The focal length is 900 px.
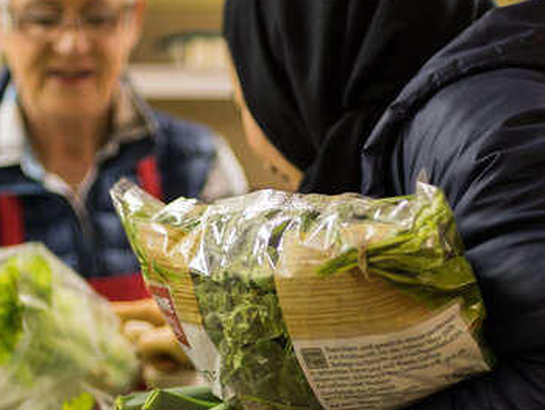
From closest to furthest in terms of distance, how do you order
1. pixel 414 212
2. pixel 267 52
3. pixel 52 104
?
pixel 414 212, pixel 267 52, pixel 52 104

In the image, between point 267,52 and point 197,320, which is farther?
point 267,52

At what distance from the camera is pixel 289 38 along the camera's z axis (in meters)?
0.90

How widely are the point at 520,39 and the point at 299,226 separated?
0.24 meters

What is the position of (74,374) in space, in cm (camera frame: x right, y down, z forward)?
(-23, 20, 104)

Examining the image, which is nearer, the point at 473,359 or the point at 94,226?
the point at 473,359

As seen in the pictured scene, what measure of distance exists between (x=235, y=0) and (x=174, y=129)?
2.36ft

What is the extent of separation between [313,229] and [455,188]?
0.38ft

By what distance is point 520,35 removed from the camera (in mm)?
721

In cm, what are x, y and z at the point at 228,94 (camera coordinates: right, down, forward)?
(-14, -35, 286)

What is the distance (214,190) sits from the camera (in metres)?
1.69

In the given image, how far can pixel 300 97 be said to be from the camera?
0.91 meters

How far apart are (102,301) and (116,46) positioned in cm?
56

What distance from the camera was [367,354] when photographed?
643mm

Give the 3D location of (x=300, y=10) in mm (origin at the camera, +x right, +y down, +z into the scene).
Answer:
(28, -197, 910)

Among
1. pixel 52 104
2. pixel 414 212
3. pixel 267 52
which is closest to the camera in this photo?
pixel 414 212

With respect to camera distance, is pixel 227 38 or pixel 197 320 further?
pixel 227 38

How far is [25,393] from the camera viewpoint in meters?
1.03

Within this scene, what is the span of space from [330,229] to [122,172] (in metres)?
1.01

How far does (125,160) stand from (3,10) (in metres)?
0.34

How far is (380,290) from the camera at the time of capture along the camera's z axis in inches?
24.6

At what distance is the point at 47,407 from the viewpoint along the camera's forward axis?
104cm

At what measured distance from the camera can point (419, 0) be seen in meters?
0.84
